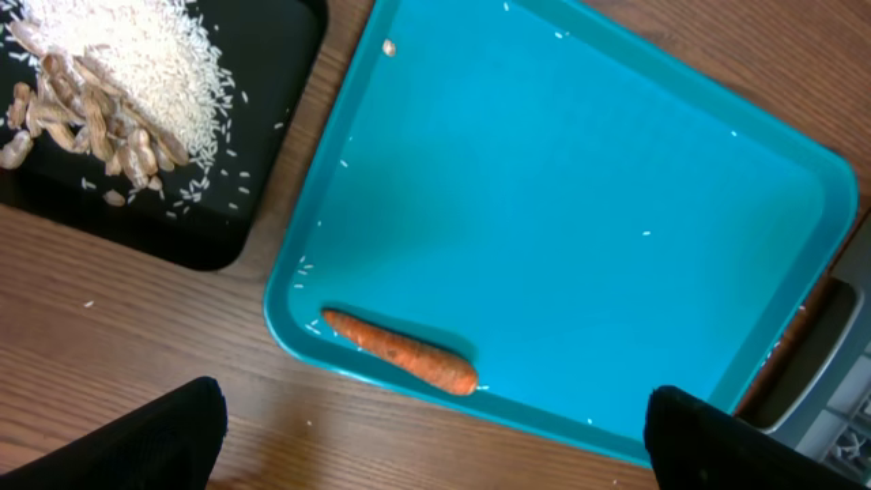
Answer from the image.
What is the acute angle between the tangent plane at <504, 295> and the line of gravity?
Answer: 90 degrees
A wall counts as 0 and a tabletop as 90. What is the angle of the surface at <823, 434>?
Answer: 33 degrees
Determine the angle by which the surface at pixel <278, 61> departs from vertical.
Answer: 88 degrees
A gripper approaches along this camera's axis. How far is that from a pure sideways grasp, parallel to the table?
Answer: 72 degrees
